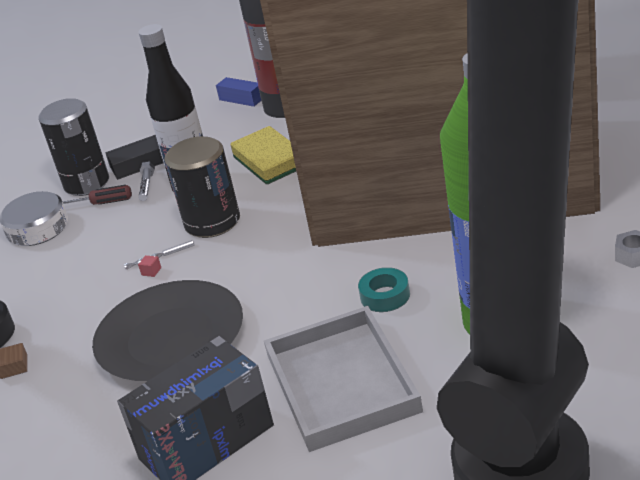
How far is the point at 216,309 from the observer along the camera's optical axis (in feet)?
4.205

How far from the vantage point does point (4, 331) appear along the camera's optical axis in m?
1.301

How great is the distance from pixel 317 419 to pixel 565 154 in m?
0.445

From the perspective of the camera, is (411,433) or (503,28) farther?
(411,433)

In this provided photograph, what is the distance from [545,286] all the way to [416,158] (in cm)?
45.9

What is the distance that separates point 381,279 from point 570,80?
21.63 inches

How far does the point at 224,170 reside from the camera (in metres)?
1.385

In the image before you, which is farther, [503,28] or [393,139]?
[393,139]

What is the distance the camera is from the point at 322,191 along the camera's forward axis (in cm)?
131.6

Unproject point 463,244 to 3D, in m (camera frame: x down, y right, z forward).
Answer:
(0.004, 0.142, 1.112)

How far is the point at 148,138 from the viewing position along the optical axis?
1605 millimetres

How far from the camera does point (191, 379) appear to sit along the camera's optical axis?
42.44 inches

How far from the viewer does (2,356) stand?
1.259 m

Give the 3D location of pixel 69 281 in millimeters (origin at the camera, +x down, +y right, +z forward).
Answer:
(52, -311, 1393)

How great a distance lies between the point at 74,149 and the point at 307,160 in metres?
0.385

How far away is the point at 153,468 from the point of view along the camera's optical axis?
3.570 ft

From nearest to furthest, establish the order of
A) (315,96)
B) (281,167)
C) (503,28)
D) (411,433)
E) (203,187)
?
(503,28)
(411,433)
(315,96)
(203,187)
(281,167)
